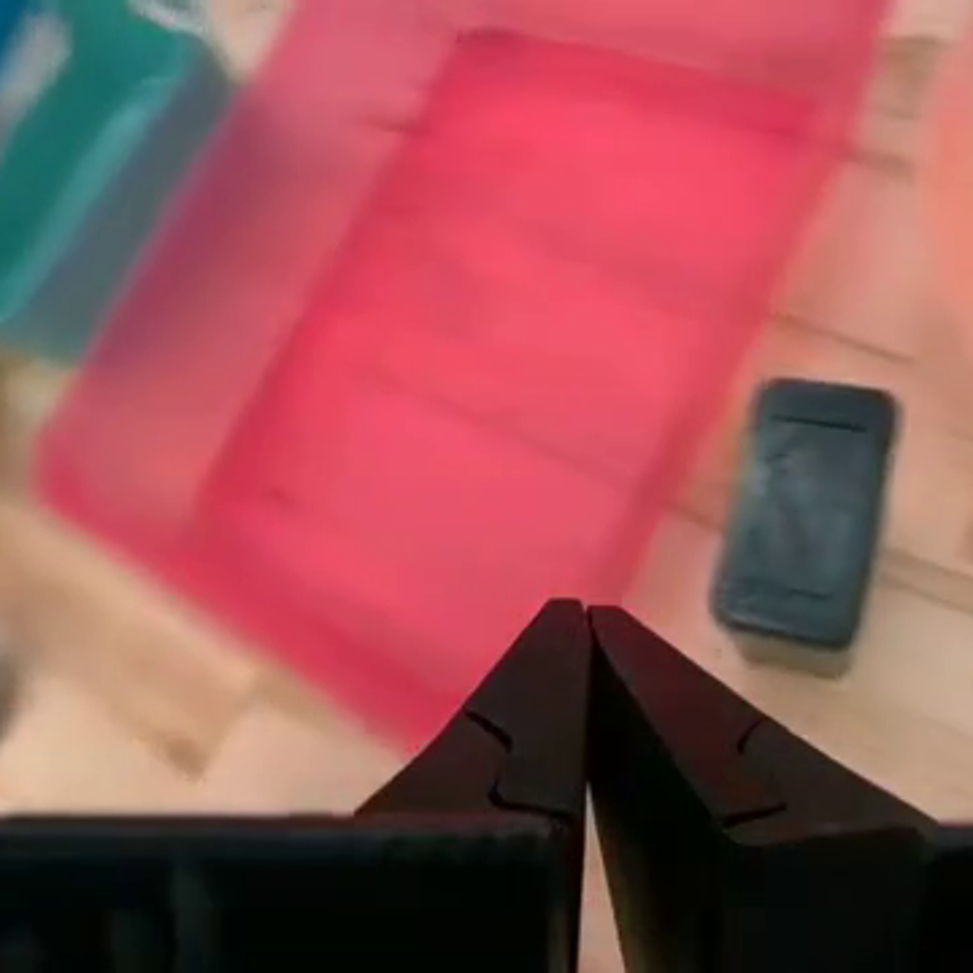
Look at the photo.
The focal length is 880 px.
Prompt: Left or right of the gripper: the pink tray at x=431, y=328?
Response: Left.

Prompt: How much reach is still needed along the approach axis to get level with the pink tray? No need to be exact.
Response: 23cm.

